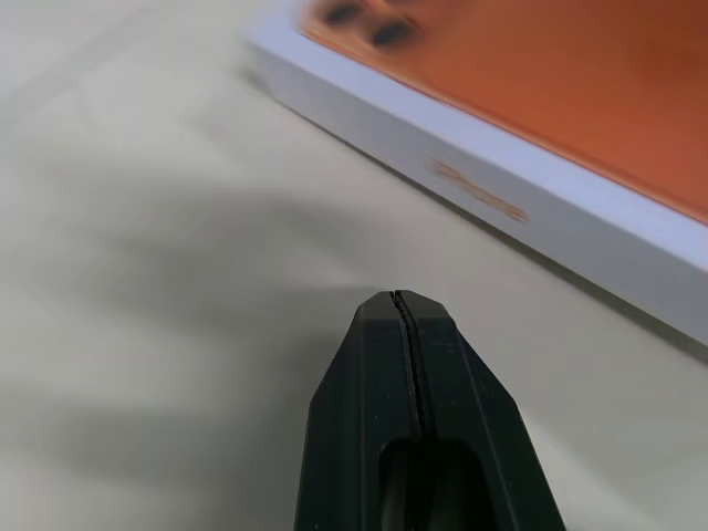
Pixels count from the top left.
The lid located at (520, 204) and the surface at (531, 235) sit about 1.0cm from each other.
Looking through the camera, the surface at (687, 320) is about 9.1cm away.
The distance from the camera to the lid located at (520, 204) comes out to 10.0cm.
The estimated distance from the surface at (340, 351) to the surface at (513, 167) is 5.6cm.
